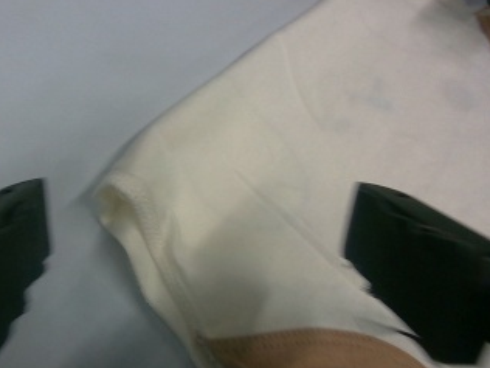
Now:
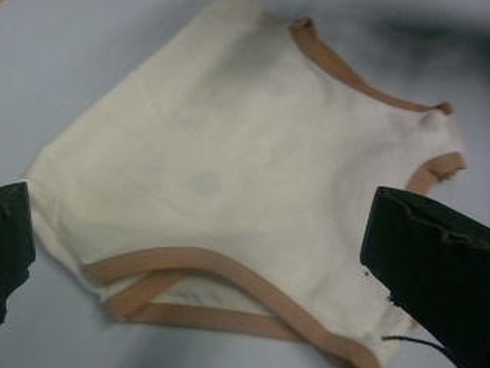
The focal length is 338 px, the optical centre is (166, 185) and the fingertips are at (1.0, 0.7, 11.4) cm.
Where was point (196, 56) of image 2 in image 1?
[357, 30]
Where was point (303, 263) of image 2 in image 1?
out of view
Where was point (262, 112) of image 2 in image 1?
[443, 130]
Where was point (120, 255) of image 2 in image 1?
[261, 333]
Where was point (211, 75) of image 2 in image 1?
[376, 61]
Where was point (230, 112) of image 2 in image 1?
[400, 121]
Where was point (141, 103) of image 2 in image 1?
[285, 82]
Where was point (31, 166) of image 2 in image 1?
[133, 154]
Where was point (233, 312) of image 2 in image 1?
out of view
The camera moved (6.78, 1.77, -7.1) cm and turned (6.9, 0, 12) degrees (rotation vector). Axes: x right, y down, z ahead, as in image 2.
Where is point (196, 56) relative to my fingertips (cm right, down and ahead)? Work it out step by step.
Same point in image 1: (357, 30)
Lens distortion: small
Corrected for the turn = (357, 30) rotated by (-6.9, 0, -12) degrees = (317, 43)
Shift in x = 317 - 196 = 121 px
Pixels from centre = 317 - 166 = 151 px
Depth = (focal length * move right - pixels from centre * move ahead) / shift = (338 * 6.78 - 151 * (-7.1)) / 121 = (2291.64 - (-1072.1)) / 121 = 3363.74 / 121 = 27.8 cm
Right of the camera = (x - centre x) * depth / focal length = (196 - 166) * 27.8 / 338 = 2.5 cm
Down from the camera = (y - centre y) * depth / focal length = (56 - 185) * 27.8 / 338 = -10.6 cm
From the fingertips = (right, down, depth) - fingertips = (2.5, -10.6, 27.8) - (1.0, 0.7, 11.4) = (1.5, -11.3, 16.4) cm
If I closed now, would that point be between the fingertips? no
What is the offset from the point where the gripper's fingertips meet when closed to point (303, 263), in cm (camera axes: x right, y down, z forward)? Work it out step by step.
Same point in image 1: out of view, so can't triangulate
Estimated depth ~ 19.0 cm
Right of the camera = (x - centre x) * depth / focal length = (303 - 166) * 19.0 / 338 = 7.7 cm
Down from the camera = (y - centre y) * depth / focal length = (263 - 185) * 19.0 / 338 = 4.4 cm
From the fingertips = (right, down, depth) - fingertips = (7.7, 4.4, 19.0) - (1.0, 0.7, 11.4) = (6.7, 3.7, 7.6) cm
If I closed now, would that point be between the fingertips? no
